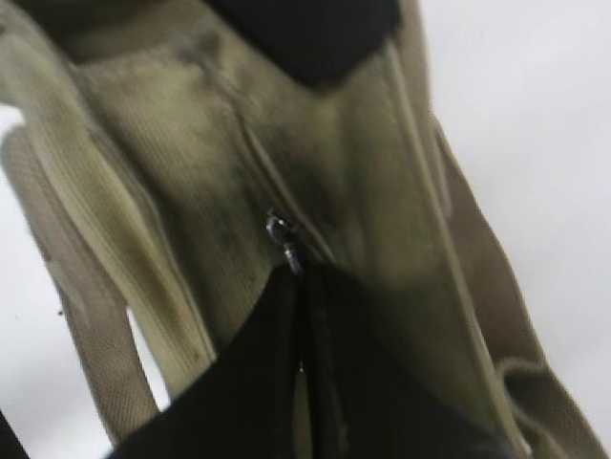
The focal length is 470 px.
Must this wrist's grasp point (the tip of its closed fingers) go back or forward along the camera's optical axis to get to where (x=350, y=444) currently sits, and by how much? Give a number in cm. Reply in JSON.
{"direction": "back", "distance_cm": 6.5}

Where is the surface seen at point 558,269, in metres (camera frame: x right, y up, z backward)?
(0.127, -0.029, -0.240)

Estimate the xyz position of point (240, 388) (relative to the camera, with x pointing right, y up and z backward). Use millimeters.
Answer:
(-10, -27, -71)

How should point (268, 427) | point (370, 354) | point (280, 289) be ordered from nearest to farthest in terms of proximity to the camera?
1. point (268, 427)
2. point (370, 354)
3. point (280, 289)

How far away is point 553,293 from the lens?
23.8cm

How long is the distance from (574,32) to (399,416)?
0.858ft

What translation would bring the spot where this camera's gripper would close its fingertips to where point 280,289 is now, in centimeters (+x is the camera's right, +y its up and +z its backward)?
(-0.5, 0.8, 1.5)

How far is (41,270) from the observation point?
23.5 cm

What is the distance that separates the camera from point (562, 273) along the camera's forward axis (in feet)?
0.786

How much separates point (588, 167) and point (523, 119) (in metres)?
0.042

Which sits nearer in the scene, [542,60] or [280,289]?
[280,289]

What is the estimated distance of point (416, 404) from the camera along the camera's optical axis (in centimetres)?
6.6

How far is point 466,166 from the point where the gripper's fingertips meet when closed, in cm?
15.6

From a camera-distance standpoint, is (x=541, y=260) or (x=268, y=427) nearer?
(x=268, y=427)

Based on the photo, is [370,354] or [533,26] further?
[533,26]

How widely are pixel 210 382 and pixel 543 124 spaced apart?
23.4cm

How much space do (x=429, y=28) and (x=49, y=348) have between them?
253mm

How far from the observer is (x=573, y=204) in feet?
0.800

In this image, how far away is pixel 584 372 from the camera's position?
0.234 meters

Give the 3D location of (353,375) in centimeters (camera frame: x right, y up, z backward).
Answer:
(0.7, -2.6, -7.4)

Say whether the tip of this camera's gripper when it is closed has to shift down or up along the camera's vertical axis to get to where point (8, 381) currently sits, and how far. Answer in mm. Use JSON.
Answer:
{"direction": "down", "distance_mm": 56}

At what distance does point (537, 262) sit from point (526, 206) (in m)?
0.029

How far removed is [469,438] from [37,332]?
0.234 metres

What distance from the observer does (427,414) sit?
0.207ft

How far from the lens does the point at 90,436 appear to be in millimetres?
227

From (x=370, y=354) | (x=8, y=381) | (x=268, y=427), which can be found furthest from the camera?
(x=8, y=381)

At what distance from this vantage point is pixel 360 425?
0.061 meters
